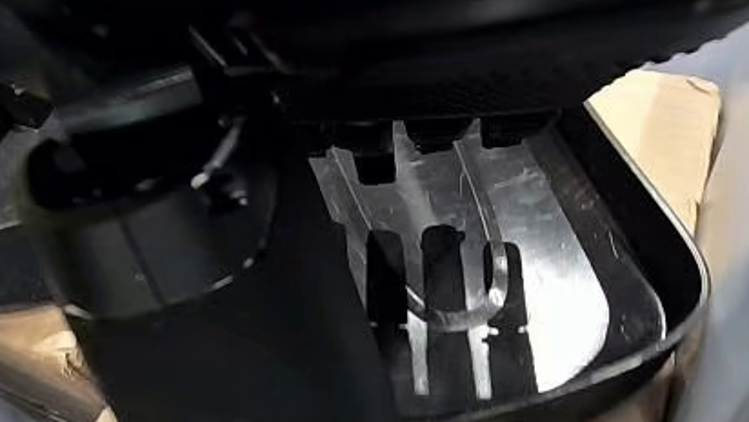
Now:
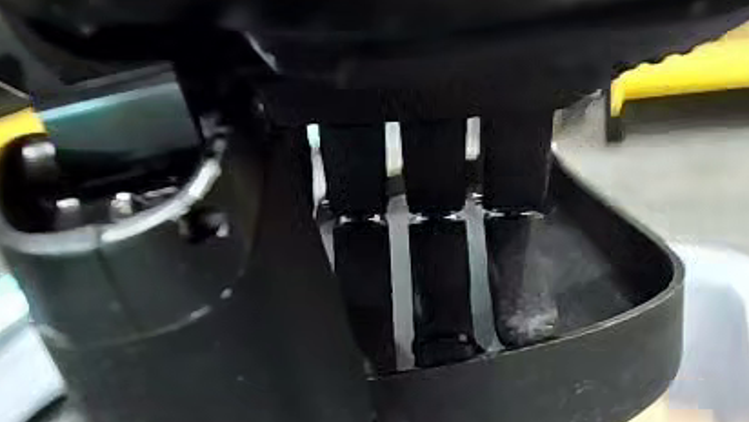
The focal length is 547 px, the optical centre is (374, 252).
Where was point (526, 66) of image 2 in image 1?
on the gripper
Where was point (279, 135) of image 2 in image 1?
on the gripper
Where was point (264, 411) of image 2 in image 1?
on the gripper
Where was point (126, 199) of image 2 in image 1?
moved
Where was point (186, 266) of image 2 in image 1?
on the gripper
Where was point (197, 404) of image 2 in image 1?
on the gripper
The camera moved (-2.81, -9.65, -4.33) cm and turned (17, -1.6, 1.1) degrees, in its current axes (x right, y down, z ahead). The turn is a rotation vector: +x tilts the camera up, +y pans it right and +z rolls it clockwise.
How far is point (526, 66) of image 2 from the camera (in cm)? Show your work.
Match in image 1: it moves with the camera, so can't triangulate
Estimated depth: about 6.3 cm
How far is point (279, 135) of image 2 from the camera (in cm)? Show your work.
Match in image 1: it moves with the camera, so can't triangulate
Estimated depth: about 6.4 cm
